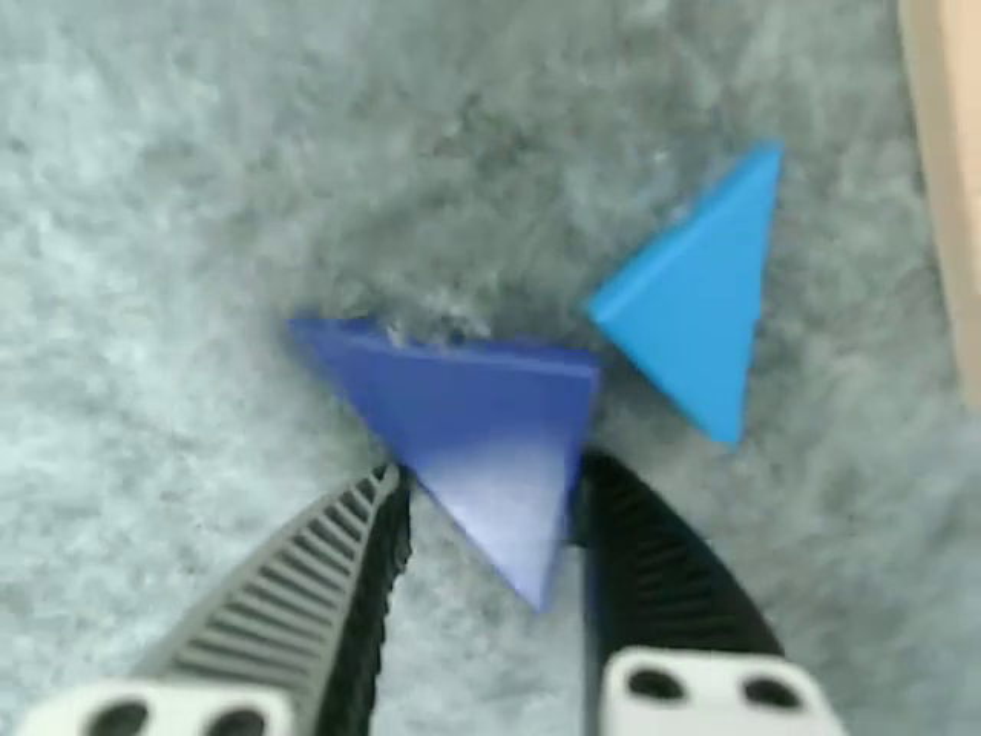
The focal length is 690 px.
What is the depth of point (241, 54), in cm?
9.8
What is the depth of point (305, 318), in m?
0.112
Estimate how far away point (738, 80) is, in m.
0.099
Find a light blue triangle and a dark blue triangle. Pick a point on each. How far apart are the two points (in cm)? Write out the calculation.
Light blue triangle: pixel (679, 310), depth ≈ 10.5 cm
Dark blue triangle: pixel (485, 420), depth ≈ 11.0 cm
Difference in the image plane ≈ 3.4 cm
Depth difference = 11.0 − 10.5 = 0.5 cm
Distance = √(difference in the image plane² + depth difference²) = √(3.4² + 0.5²) = 3.4 cm
